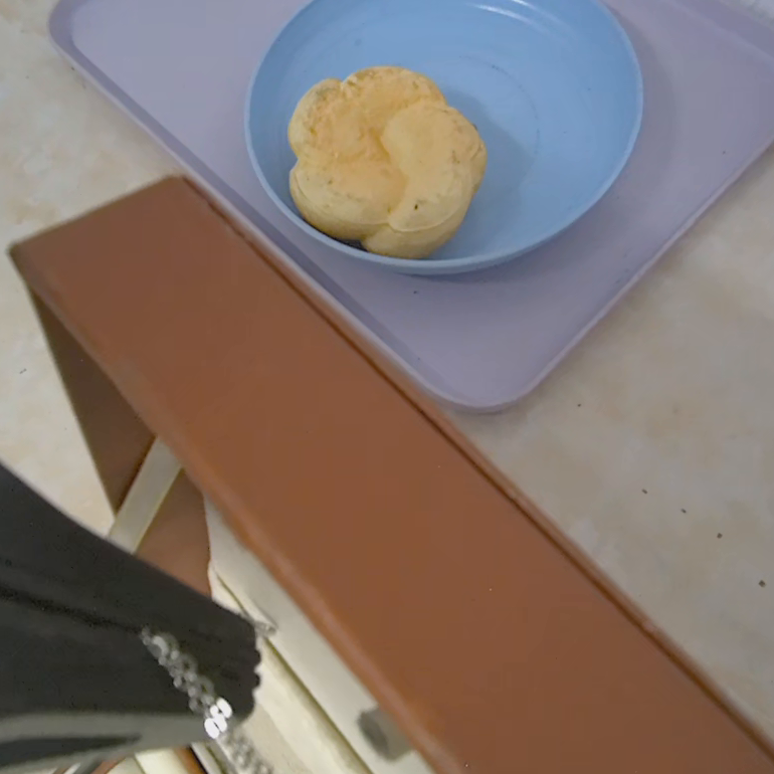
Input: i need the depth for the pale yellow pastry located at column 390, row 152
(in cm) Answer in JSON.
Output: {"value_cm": 32.2}
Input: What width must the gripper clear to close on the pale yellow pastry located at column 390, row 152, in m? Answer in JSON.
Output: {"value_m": 0.096}
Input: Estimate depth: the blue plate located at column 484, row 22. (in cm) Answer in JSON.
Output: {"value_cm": 37.4}
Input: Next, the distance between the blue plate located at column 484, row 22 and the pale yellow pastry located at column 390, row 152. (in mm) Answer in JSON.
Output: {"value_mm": 116}
